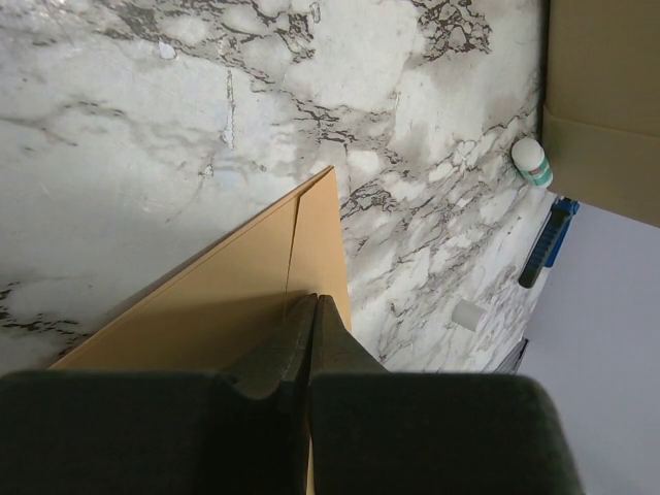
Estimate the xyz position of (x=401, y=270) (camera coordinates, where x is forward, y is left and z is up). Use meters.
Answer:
(0.210, -0.035, -0.009)

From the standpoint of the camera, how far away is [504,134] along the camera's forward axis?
25.5cm

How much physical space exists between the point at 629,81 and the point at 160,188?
0.25m

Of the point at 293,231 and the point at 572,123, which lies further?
the point at 572,123

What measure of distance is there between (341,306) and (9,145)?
0.416 feet

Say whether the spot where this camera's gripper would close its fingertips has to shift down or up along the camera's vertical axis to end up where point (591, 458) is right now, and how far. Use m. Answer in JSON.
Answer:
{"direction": "down", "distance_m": 0.363}

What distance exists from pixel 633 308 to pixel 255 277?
0.75m

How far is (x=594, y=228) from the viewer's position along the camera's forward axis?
667 millimetres

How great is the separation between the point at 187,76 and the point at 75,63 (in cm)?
2.1

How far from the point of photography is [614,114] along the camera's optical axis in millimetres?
245

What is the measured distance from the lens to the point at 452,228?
0.24 m

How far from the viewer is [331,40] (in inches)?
4.45

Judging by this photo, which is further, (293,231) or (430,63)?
(430,63)

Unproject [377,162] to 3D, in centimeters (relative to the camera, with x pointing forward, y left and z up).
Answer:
(15.4, -1.7, 3.4)

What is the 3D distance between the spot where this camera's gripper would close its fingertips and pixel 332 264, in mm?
17

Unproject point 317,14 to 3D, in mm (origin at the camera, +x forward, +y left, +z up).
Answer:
(106, 4, 63)

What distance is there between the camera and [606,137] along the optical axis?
0.862ft

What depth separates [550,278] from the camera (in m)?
0.72

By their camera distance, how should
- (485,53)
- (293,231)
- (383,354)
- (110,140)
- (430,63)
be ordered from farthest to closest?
(383,354) → (485,53) → (430,63) → (293,231) → (110,140)

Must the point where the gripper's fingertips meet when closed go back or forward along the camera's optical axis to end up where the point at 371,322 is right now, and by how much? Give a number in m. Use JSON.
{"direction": "forward", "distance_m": 0.056}

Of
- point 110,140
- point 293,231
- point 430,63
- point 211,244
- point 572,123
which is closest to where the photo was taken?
point 110,140

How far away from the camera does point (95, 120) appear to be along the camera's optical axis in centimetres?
7.5

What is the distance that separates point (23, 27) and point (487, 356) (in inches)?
21.92

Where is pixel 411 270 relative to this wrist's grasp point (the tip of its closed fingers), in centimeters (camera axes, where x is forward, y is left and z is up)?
(7.2, -5.0, 0.9)

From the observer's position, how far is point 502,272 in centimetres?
40.1

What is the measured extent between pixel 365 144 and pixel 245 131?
0.05 m
